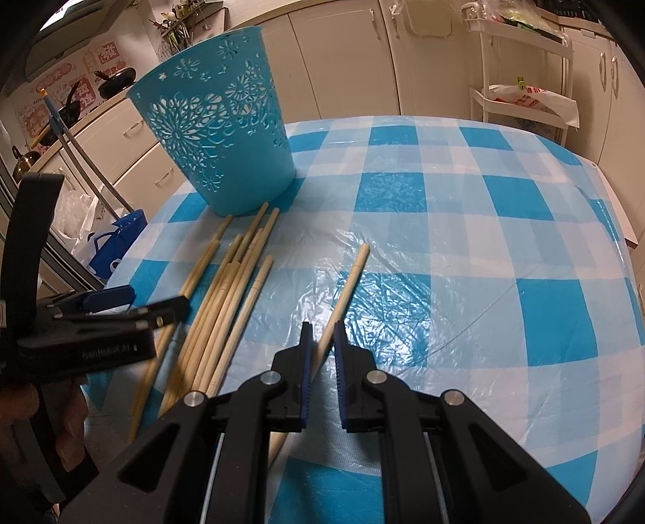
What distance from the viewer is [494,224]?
14.6 centimetres

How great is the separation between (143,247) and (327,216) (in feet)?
0.76

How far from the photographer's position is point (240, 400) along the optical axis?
6.6cm

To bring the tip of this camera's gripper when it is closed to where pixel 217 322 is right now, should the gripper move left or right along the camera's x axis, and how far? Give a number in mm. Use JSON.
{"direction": "left", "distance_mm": 72}

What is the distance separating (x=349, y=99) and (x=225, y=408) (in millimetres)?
1156

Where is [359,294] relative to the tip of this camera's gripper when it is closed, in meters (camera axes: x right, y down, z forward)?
(0.019, -0.022, 0.014)

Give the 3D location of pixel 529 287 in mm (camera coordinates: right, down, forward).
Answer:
(124, 11, 111)

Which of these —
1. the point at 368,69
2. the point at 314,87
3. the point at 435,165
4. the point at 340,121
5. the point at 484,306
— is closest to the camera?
the point at 484,306

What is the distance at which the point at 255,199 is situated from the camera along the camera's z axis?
0.21 metres

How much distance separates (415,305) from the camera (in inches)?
5.09

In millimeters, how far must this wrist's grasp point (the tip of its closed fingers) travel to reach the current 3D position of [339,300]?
24

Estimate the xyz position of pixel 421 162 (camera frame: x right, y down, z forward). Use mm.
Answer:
(93, -103, 208)

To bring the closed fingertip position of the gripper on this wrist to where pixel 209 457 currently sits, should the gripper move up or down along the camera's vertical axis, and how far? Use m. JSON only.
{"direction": "down", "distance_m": 0.022}

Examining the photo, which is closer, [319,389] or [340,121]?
[319,389]

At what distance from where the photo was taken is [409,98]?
792 millimetres

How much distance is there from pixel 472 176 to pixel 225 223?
23.1 centimetres

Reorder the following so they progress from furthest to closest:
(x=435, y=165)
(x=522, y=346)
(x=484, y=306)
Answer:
1. (x=435, y=165)
2. (x=484, y=306)
3. (x=522, y=346)

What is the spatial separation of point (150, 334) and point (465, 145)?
31.4 cm

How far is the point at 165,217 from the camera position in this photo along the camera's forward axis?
0.885 ft

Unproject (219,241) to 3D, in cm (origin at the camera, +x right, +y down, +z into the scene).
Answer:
(-9.3, -2.5, 20.7)

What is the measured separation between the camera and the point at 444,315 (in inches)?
4.77

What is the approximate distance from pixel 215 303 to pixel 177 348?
4.5 centimetres

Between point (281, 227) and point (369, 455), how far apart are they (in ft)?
0.56

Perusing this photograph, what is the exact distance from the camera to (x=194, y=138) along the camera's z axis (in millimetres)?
149

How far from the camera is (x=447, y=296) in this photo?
127 millimetres

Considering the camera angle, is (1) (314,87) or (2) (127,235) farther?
(1) (314,87)

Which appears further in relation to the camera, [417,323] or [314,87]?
[314,87]
